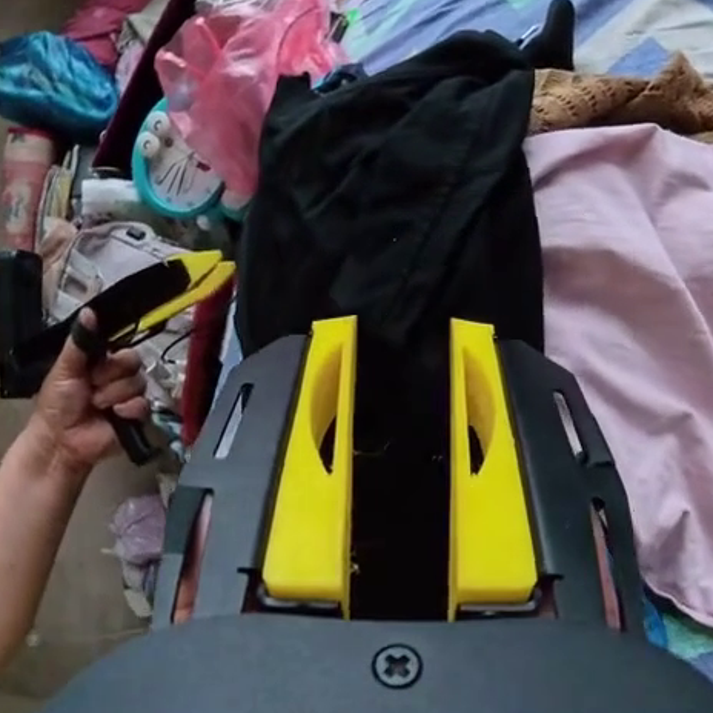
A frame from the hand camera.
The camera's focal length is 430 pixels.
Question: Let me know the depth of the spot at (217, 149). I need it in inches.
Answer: 24.7

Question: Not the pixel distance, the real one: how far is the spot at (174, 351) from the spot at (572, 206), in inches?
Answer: 28.9

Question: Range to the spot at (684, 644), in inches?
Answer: 5.3

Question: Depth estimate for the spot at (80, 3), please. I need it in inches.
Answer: 42.3

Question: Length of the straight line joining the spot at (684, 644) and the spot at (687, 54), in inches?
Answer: 13.3

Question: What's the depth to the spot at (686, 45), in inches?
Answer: 7.1

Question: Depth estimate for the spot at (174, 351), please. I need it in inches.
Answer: 29.6

